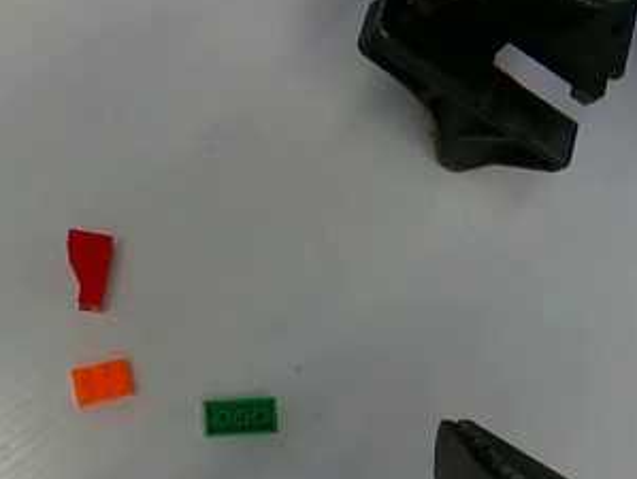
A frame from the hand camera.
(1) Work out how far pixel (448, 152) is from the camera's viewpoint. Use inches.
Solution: about 15.6 inches
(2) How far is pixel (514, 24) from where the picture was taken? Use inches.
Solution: about 12.5 inches
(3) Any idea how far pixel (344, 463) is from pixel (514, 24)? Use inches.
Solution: about 7.6 inches
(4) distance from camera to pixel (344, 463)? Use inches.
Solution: about 14.5 inches
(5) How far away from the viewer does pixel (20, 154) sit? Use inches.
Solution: about 14.5 inches
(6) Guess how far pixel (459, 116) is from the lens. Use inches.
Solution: about 14.4 inches
